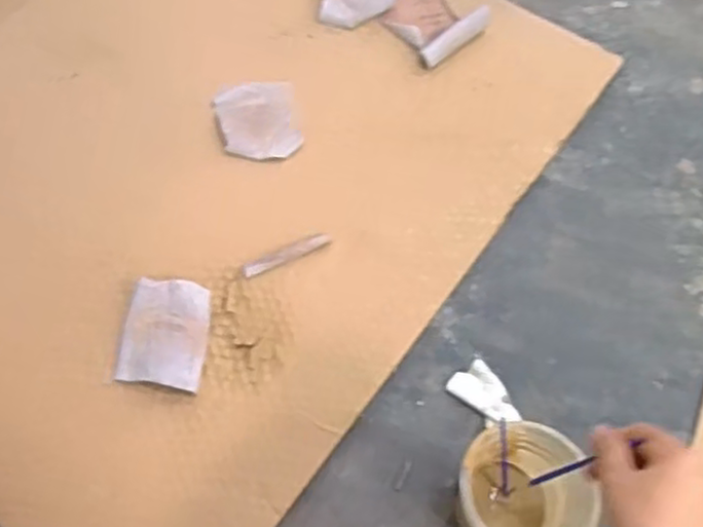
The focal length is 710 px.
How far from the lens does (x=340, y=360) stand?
2.604 feet

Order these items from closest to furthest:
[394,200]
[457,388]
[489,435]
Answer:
[489,435]
[457,388]
[394,200]

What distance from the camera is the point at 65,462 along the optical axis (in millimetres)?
723

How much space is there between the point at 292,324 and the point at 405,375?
0.138 metres

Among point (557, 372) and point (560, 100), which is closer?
point (557, 372)

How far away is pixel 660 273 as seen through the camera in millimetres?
899

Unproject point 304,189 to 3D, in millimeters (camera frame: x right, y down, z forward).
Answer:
(-59, -93, 888)

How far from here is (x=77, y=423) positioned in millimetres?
737

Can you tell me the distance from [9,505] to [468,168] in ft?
2.144

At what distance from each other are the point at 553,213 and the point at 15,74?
726 mm

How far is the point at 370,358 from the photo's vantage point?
79.7cm

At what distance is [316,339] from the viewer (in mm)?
804

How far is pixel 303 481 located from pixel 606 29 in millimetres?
768

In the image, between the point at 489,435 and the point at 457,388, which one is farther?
the point at 457,388

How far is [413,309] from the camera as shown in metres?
0.833

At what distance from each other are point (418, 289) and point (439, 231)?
8.1cm

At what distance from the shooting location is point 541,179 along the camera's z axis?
0.930 m

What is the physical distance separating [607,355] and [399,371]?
0.778 feet

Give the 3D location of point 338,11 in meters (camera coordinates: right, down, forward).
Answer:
(-0.019, -0.359, 1.009)

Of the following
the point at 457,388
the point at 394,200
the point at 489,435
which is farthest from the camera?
the point at 394,200

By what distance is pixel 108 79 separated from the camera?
3.079 feet

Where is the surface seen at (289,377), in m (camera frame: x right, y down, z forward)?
(-0.069, 0.125, 0.781)

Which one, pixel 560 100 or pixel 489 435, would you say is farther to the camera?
pixel 560 100
